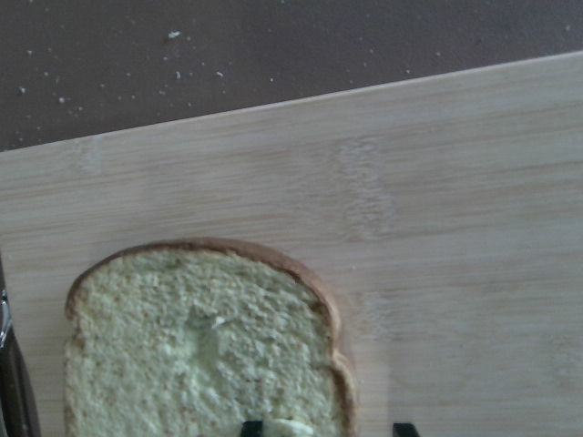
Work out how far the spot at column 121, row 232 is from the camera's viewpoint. 0.174 m.
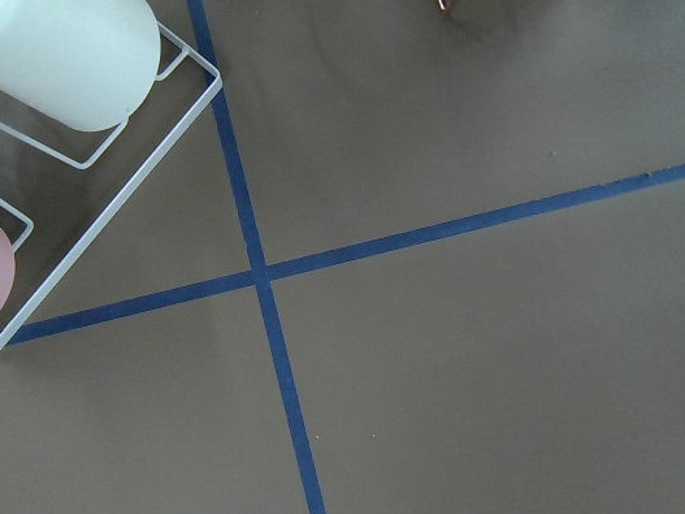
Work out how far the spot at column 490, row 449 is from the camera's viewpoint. 0.380 m.
